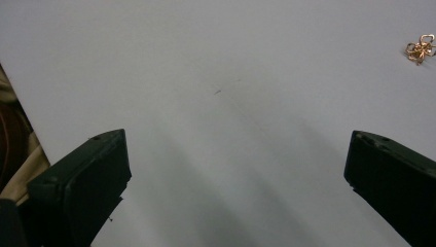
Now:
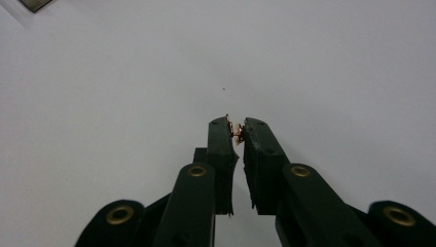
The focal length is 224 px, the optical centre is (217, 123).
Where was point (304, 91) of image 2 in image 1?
out of view
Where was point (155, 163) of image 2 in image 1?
[248, 25]
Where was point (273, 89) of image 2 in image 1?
out of view
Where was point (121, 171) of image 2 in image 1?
[223, 27]
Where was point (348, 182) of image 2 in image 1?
[398, 49]
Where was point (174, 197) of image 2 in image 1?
on the gripper
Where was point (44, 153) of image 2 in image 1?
[167, 13]
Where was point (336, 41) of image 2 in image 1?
out of view
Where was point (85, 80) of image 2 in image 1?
out of view
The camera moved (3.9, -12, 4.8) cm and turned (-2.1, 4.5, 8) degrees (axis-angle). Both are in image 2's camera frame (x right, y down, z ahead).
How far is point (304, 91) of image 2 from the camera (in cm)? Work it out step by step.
Match in image 1: out of view, so can't triangulate
Depth by eye ~ 16.2 cm
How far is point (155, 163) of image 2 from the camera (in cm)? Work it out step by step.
Match in image 1: (248, 25)
Lens distortion: small
Without the rotation = (248, 25) rotated by (2.1, -4.5, -8) degrees = (216, 13)
Parallax in y = 13 - 163 = -150 px
Pixels from centre = 13 - 123 = -110 px
Depth = (focal length * move down - pixels from centre * move ahead) / parallax = (224 * (-12) - (-110) * 4.8) / (-150) = (-2688 - (-528)) / (-150) = -2160 / (-150) = 14.4 cm
